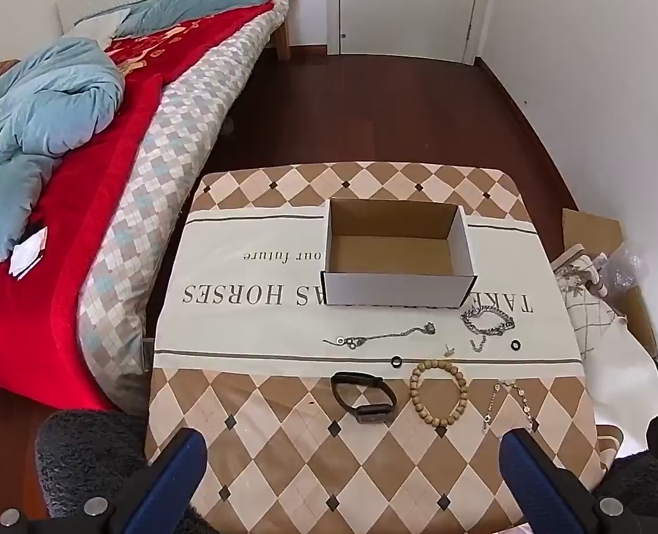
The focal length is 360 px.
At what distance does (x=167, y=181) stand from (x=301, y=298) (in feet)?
1.25

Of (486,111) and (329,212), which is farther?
(486,111)

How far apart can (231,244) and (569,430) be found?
530 mm

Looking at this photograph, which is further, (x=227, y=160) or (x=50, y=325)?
(x=227, y=160)

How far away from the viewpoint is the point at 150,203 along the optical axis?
0.58m

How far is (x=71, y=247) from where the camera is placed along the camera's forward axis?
1.554 ft

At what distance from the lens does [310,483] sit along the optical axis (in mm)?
324

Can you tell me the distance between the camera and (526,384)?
14.74 inches

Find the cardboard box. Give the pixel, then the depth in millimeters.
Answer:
(398, 249), 496 millimeters

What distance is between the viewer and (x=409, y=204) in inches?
18.15

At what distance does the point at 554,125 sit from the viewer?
1.19m

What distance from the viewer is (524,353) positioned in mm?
399

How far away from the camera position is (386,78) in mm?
1772

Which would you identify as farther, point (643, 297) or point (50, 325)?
point (643, 297)

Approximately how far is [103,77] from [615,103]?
141.4 cm

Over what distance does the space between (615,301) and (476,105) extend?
1.27 metres

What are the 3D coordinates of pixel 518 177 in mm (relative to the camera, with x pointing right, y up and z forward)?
(757, 393, 1285)

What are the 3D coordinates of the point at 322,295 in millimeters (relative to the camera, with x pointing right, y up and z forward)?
(-7, -34, 436)
